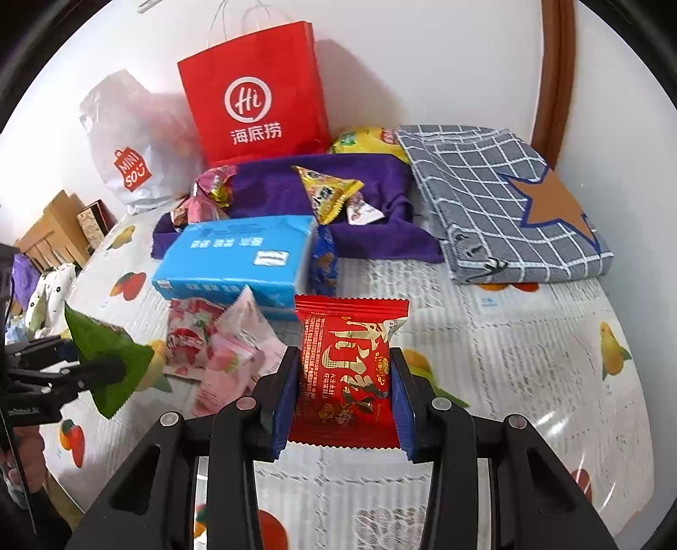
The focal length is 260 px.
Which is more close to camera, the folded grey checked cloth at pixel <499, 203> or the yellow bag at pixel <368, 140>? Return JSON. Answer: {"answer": "folded grey checked cloth"}
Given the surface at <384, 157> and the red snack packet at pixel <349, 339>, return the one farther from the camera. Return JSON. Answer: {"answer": "surface at <384, 157>"}
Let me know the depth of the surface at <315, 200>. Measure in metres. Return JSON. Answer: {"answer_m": 0.301}
